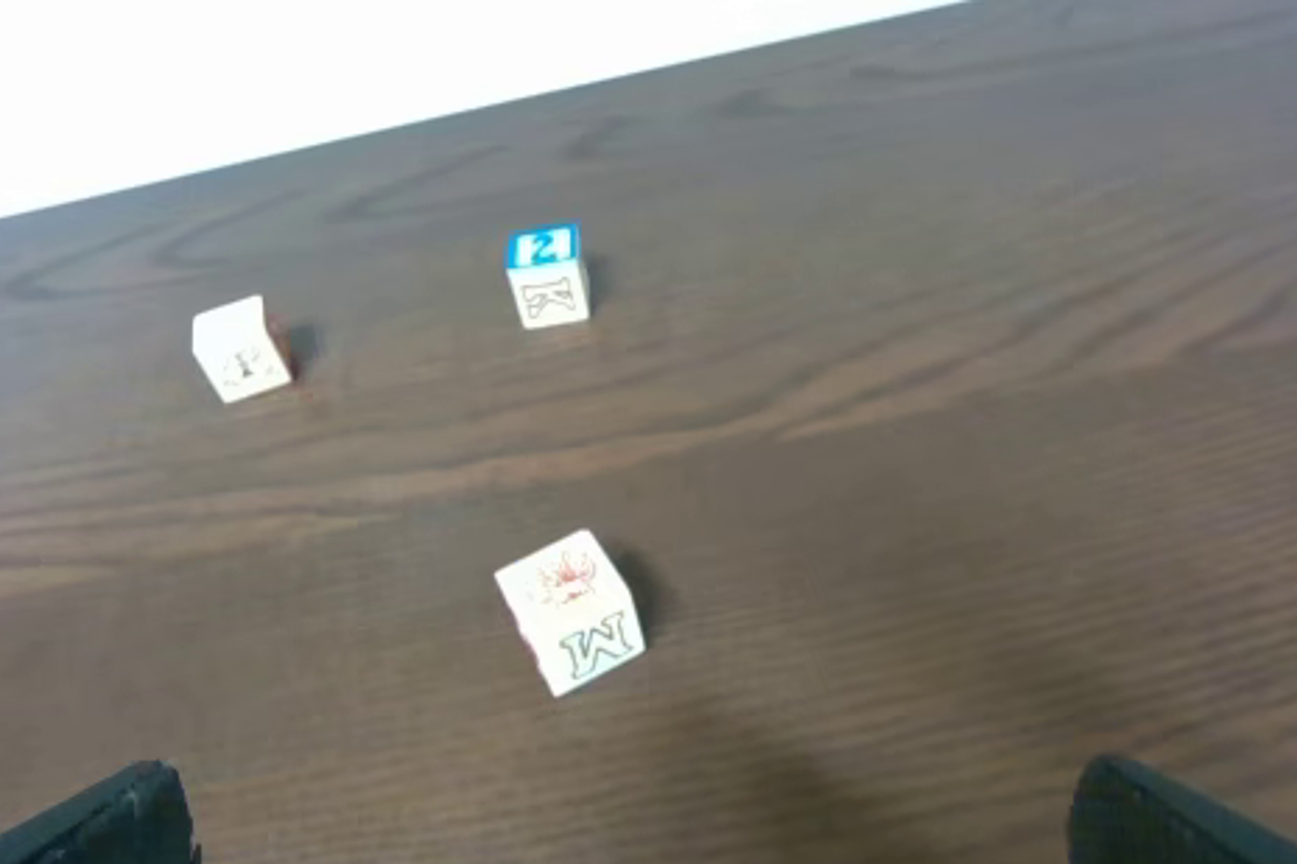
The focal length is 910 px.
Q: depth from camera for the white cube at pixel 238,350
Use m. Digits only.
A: 0.376
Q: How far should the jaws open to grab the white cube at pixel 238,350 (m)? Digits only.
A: 0.032
